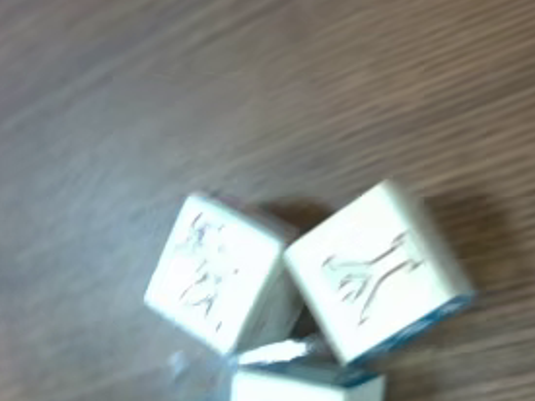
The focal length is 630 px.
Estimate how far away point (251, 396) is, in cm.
14.9
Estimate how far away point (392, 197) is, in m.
0.14
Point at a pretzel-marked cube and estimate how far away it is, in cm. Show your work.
Location: (220, 289)
Edges: (163, 250), (299, 307)
Size in the image = √((299 − 163)² + (307 − 250)²) = 147 px
True size ≈ 3.8 cm
Distance = focal length × true size / size in the image = 630 × 3.8 / 147 = 16.3 cm
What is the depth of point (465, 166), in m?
0.16
